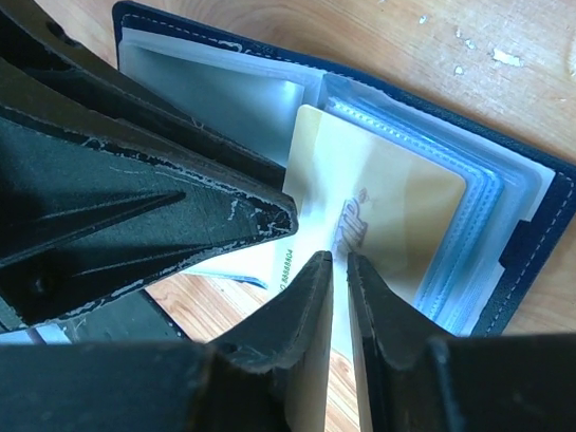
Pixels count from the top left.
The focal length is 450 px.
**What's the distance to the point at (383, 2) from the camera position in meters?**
Approximately 0.133 m

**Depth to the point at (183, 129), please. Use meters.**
Approximately 0.138 m

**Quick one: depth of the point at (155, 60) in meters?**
Approximately 0.175 m

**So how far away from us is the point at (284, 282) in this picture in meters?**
Approximately 0.176 m

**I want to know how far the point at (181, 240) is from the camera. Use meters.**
Approximately 0.139 m

